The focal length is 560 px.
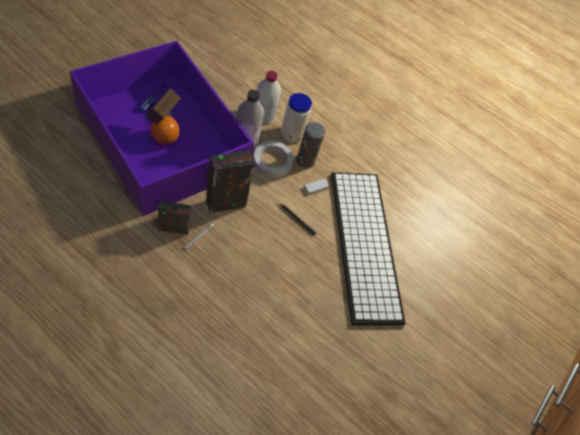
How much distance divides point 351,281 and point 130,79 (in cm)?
81.4

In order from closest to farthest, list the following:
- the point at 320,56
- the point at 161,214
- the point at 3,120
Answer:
the point at 161,214 < the point at 3,120 < the point at 320,56

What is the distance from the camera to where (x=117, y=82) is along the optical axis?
1521mm

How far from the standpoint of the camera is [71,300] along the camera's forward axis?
121.7 cm

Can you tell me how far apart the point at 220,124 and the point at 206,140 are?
0.196ft

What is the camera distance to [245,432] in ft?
3.720

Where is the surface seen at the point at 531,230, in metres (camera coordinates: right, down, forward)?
(0.663, 0.037, 1.550)

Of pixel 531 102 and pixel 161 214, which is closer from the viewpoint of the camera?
pixel 161 214

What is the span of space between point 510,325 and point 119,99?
3.849 ft

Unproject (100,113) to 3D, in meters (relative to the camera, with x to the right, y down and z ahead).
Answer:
(-0.506, -0.277, 1.501)

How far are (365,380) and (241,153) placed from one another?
0.576 metres

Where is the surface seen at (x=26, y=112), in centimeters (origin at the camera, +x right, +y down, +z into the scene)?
(-68.8, -27.3, 146.4)

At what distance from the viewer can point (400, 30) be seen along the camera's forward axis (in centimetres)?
192.4

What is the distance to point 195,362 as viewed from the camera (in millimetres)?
1192

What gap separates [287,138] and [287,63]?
1.048ft

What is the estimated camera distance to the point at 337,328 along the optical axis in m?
1.291

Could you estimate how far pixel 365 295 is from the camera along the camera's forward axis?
133.1 cm

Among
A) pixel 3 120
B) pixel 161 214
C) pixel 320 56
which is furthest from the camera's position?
pixel 320 56

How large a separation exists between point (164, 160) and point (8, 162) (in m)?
0.374

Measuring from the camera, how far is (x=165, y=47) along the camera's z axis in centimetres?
152.1

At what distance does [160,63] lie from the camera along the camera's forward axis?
1557 millimetres
